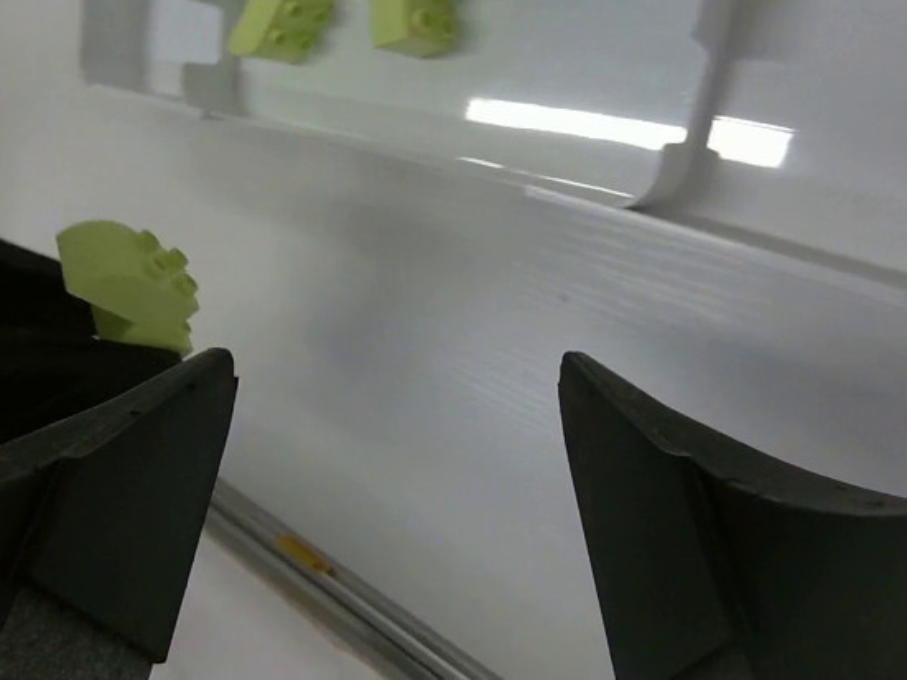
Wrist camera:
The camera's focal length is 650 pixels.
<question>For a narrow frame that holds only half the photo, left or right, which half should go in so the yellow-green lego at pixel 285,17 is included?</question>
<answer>Left.</answer>
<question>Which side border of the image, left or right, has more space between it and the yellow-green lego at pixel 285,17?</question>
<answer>Right.</answer>
